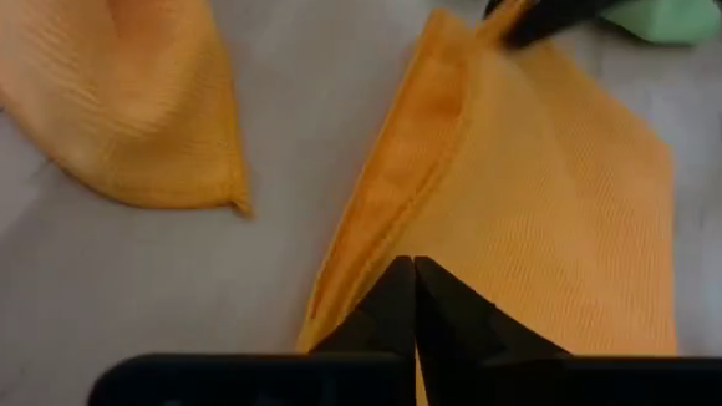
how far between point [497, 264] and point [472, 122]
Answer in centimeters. 6.0 centimeters
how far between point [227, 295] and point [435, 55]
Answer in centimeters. 12.7 centimeters
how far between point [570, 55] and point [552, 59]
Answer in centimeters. 2.7 centimeters
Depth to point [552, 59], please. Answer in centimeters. 20.8 centimeters
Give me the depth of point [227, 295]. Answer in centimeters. 10.9 centimeters
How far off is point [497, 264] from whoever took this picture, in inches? 6.0 inches
